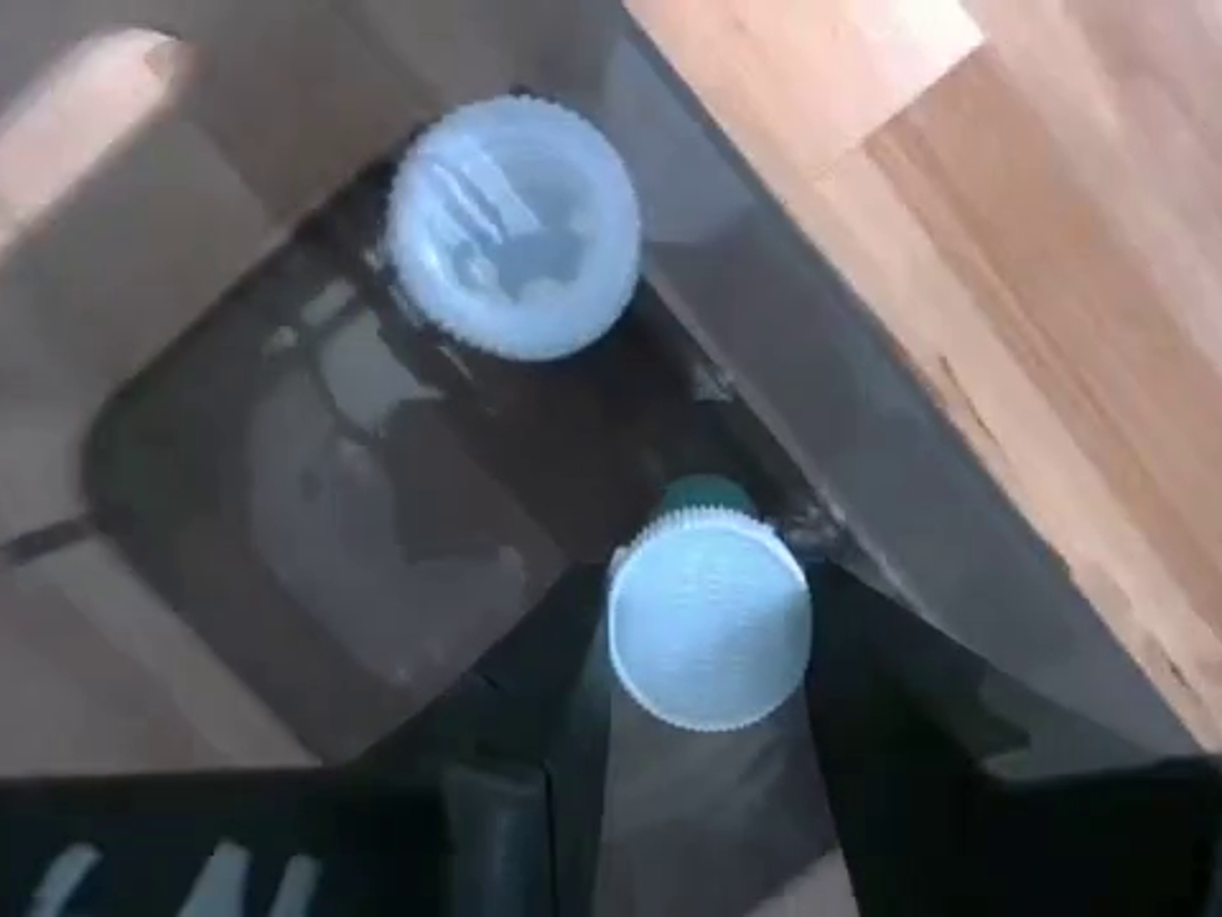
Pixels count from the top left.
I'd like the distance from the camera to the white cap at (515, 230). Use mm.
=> 109 mm.
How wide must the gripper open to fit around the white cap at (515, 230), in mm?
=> 34 mm.
